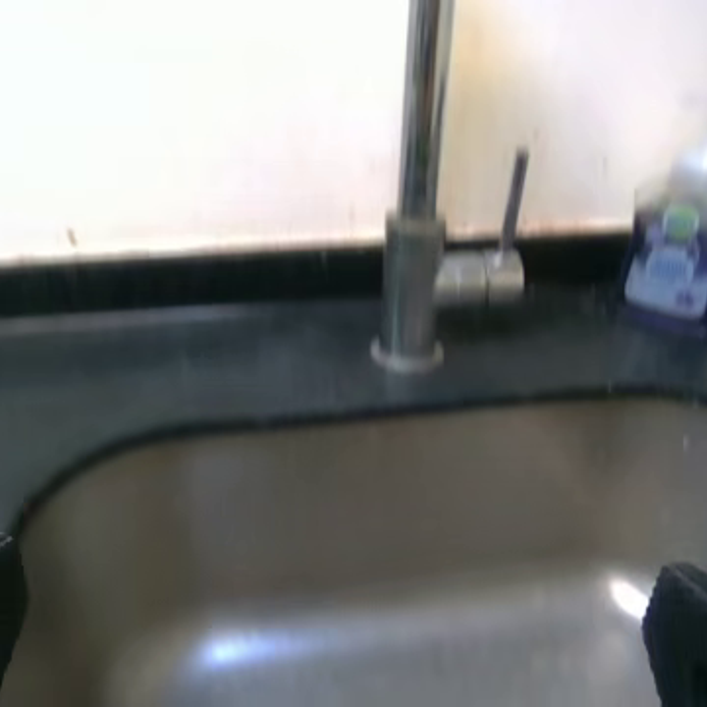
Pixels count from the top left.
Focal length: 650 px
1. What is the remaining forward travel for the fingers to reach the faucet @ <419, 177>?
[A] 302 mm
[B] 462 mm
[A]
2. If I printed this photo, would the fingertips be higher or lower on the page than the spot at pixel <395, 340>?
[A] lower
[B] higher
[A]
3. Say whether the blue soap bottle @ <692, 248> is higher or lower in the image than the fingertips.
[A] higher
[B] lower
[A]
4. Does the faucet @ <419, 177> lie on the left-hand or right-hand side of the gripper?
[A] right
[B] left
[A]
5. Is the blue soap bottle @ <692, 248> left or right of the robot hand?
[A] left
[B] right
[B]
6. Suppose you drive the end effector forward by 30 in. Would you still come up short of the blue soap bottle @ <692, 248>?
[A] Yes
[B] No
[B]
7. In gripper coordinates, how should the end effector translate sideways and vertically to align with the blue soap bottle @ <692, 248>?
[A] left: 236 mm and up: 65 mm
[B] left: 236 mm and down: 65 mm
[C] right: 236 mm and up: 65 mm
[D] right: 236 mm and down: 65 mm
[D]
